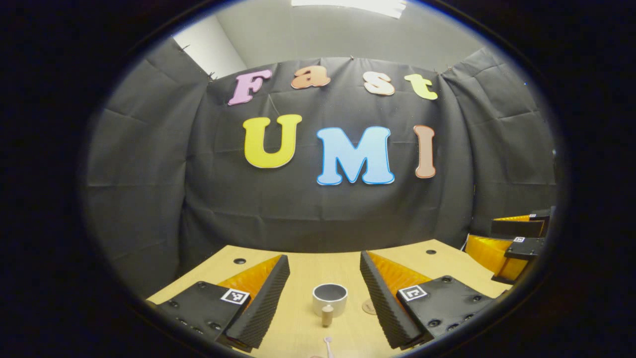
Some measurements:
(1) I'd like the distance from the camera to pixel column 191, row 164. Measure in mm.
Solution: 750 mm
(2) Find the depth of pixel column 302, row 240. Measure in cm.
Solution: 74.2 cm
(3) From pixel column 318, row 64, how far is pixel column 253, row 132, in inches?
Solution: 26.1 in
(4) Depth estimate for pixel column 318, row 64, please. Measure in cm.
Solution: 75.3 cm
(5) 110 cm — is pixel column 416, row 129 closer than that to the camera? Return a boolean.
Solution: true
